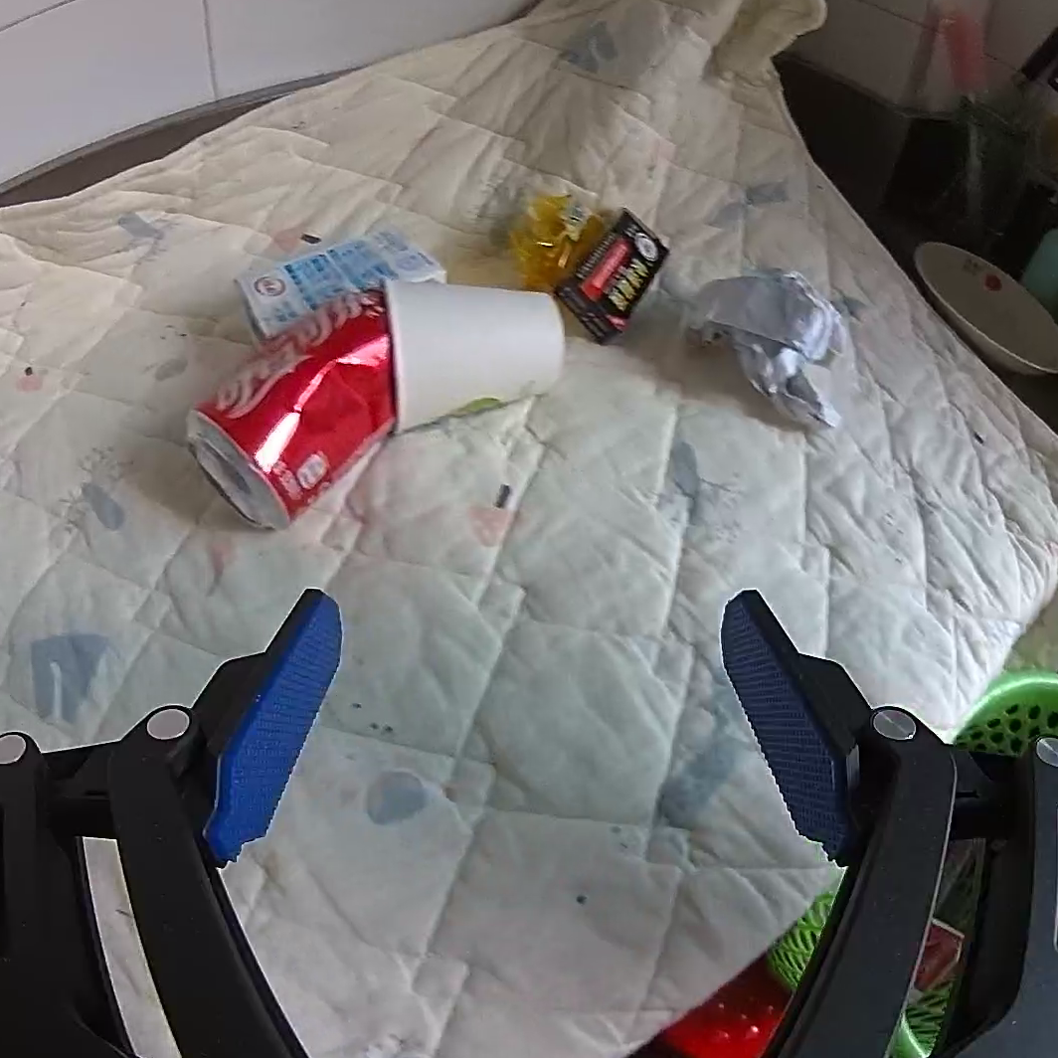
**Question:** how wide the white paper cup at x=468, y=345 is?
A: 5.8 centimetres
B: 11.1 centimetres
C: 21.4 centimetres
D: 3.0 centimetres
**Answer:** A: 5.8 centimetres

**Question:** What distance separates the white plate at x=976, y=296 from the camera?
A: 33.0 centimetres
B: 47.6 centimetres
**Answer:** B: 47.6 centimetres

